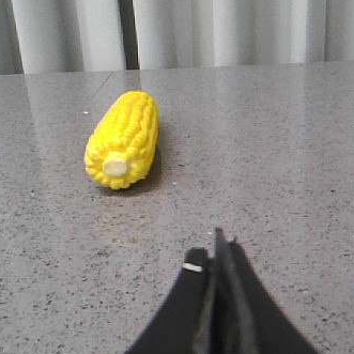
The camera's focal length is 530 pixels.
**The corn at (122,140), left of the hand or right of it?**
left

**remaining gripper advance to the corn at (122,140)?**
10.1 in

